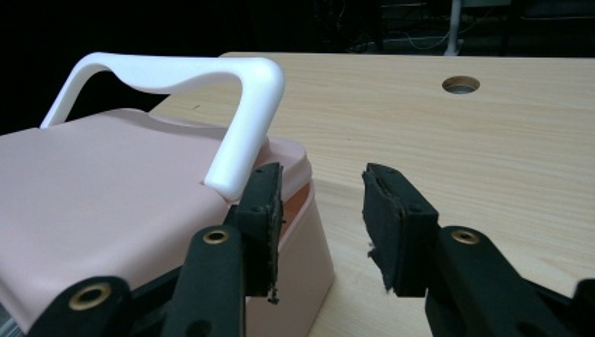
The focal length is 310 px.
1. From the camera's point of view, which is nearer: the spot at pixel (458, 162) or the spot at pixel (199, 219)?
The spot at pixel (199, 219)
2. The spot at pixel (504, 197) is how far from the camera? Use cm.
Roughly 30.3 centimetres
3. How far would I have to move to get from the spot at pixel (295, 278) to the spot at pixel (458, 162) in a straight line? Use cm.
Roughly 25.0 centimetres
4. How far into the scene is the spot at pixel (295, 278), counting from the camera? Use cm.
Roughly 20.2 centimetres
